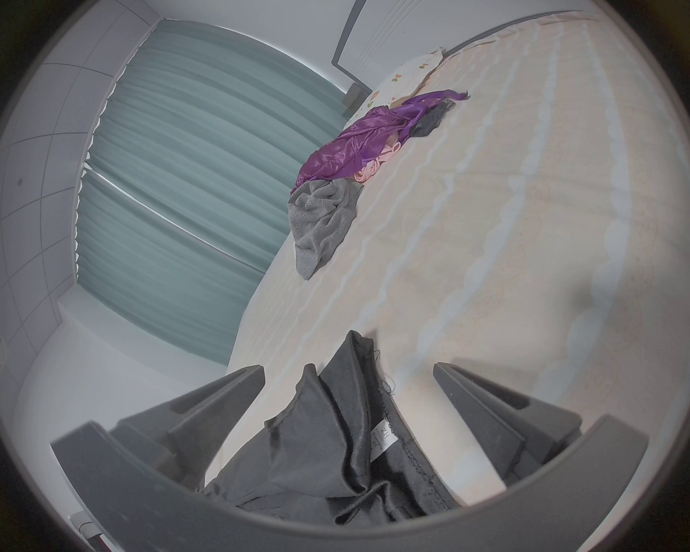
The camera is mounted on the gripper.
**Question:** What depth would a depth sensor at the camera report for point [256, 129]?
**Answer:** It's roughly 1.108 m from the lens.

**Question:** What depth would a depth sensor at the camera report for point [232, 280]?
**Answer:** It's roughly 1.631 m from the lens.

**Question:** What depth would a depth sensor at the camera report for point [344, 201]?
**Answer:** It's roughly 0.356 m from the lens.

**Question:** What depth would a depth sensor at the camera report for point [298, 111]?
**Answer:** It's roughly 1.127 m from the lens.

